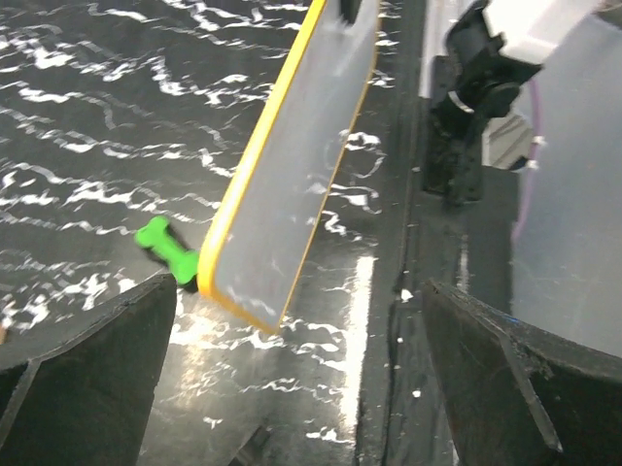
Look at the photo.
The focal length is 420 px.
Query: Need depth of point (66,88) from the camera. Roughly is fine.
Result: 0.48 metres
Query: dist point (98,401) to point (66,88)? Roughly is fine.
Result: 0.50 metres
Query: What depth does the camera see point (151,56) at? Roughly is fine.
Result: 0.51 metres
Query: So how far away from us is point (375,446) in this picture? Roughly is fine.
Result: 0.39 metres
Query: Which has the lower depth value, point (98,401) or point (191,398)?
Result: Point (98,401)
